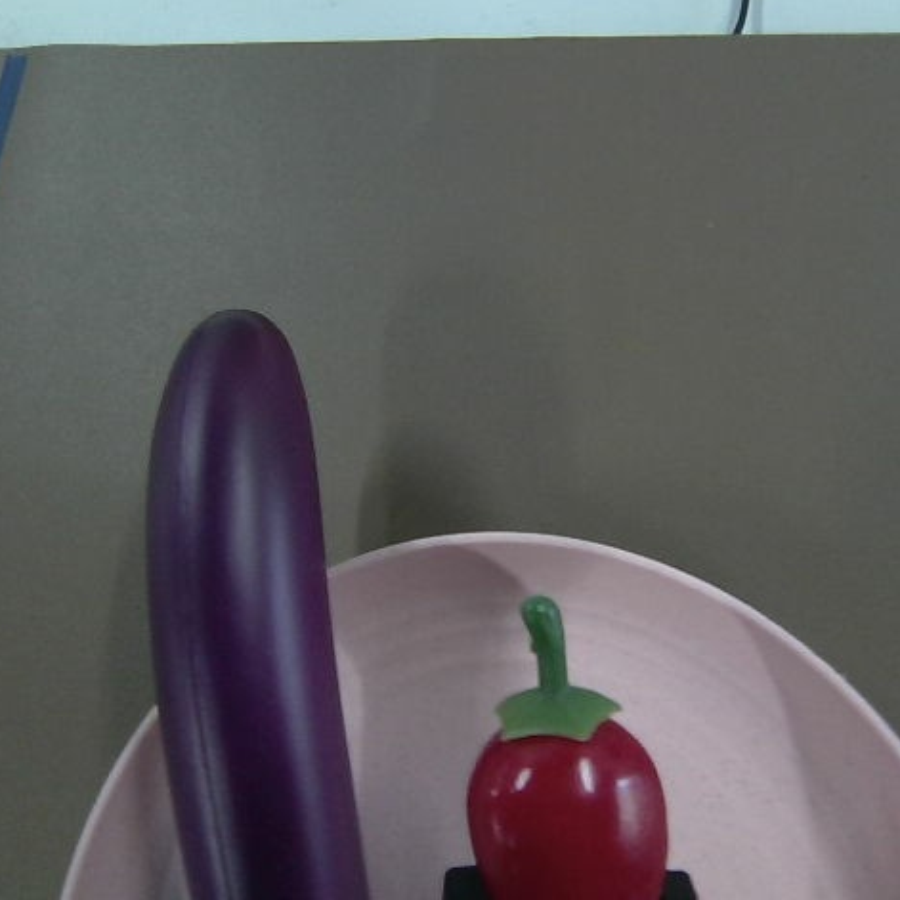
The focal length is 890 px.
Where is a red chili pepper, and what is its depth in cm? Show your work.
Pixel: (568, 818)
Opposite edges: (486, 748), (642, 748)
Apparent size = 642 - 486 = 156 px
True size ~ 2.5 cm
Depth = focal length * true size / apparent size = 890 * 2.5 / 156 = 14.3 cm
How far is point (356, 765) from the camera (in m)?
0.243
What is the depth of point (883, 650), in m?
0.234
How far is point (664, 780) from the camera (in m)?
0.227
